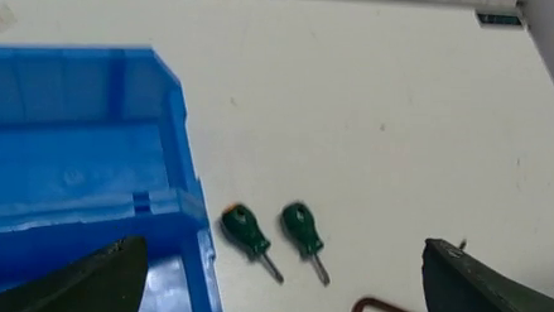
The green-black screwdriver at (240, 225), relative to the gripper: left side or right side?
Going by the photo, left.
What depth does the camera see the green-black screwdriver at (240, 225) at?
Roughly 51.3 centimetres from the viewpoint.
